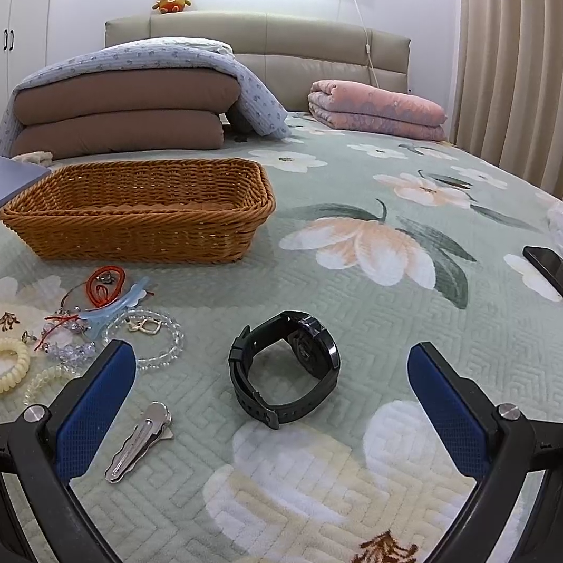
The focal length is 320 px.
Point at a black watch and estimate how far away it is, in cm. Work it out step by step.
Location: (306, 336)
Edge pixels: (234, 390), (335, 343)
Size in pixels = sqrt((335 - 234)^2 + (390 - 343)^2) = 111 px
Actual size: about 6.1 cm
Distance = focal length * actual size / size in pixels = 320 * 6.1 / 111 = 17.6 cm
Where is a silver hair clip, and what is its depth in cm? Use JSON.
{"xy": [153, 428], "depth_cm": 14.8}
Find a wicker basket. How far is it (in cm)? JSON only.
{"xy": [221, 224], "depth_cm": 26.1}
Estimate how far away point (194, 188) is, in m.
0.405
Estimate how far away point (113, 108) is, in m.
0.678
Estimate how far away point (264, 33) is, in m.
1.508
